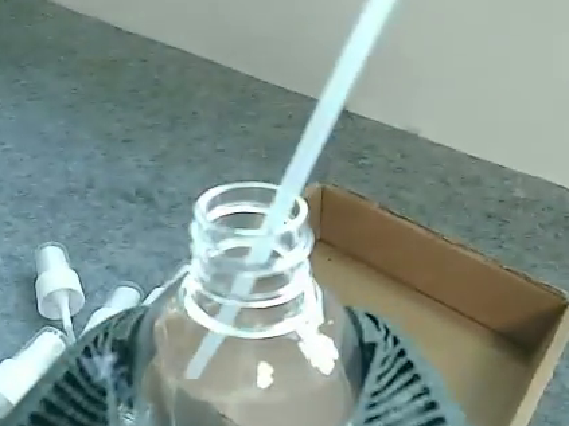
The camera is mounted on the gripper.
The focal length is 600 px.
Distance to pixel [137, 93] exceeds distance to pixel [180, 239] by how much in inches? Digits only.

5.6

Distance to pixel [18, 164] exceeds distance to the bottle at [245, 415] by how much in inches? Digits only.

12.5

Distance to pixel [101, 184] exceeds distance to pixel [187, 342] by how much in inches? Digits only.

12.0

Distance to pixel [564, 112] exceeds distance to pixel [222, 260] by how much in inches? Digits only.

13.2

